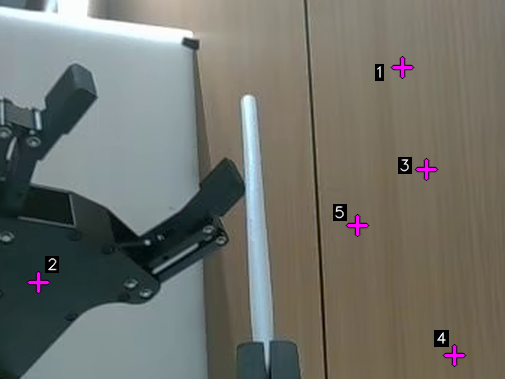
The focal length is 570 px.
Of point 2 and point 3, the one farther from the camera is point 3.
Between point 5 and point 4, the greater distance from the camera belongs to point 5.
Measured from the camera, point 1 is 52.7 centimetres away.
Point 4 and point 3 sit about 15.8 centimetres from each other.
